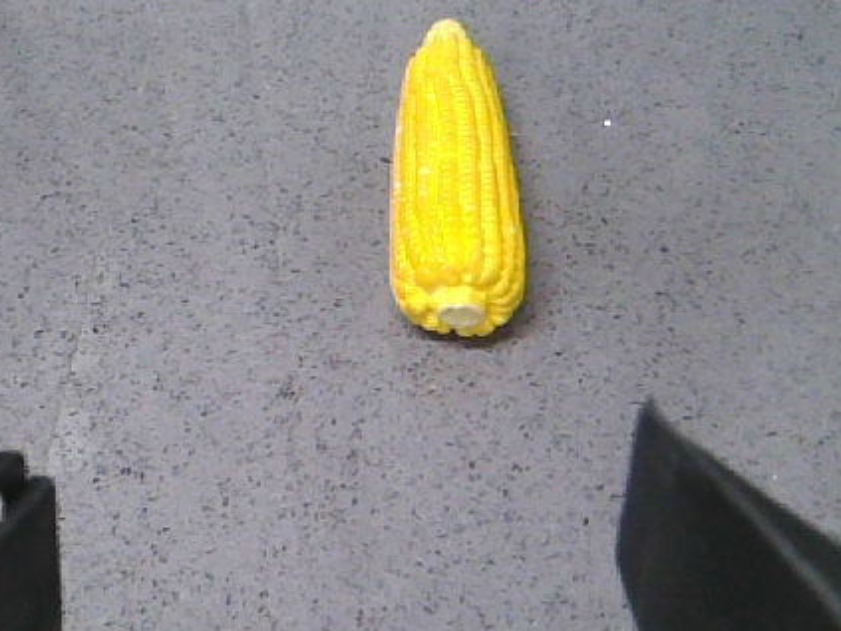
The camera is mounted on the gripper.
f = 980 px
The yellow corn near (458, 180) lies to the gripper's right.
Projected onto the approach axis, the distance from the fingertips to the yellow corn near (458, 180) comes to 26 cm.
